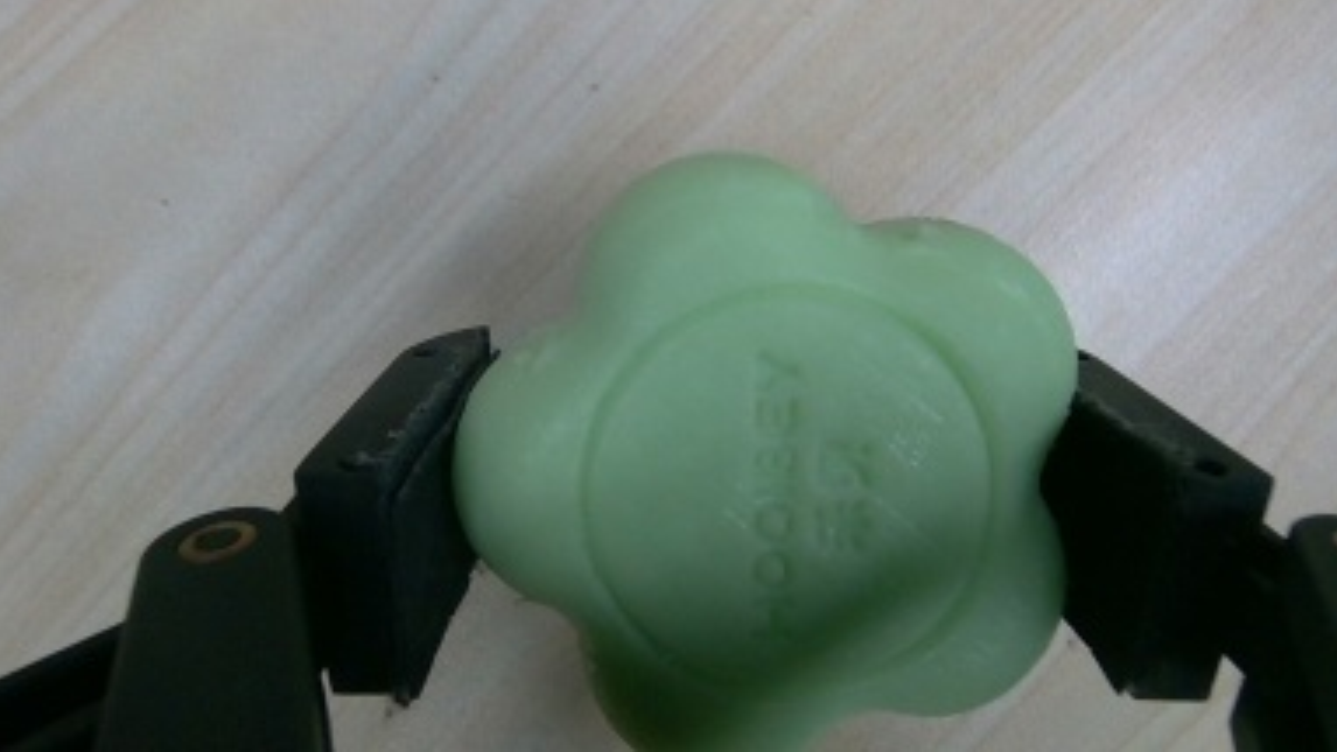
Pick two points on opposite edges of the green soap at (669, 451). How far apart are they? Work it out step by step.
Real size ≈ 5.9 cm
Edges: (456, 451), (1044, 451)
Size in the image = 1044 - 456 = 588 px
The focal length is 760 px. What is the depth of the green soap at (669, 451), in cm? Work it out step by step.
Distance = focal length × real size / size in the image = 760 × 5.9 / 588 = 7.6 cm
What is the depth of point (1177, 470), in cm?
6.7
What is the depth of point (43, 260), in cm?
12.0
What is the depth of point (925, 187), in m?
0.125
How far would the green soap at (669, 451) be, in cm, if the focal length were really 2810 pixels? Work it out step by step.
Distance = focal length × real size / size in the image = 2810 × 5.9 / 588 = 28.2 cm
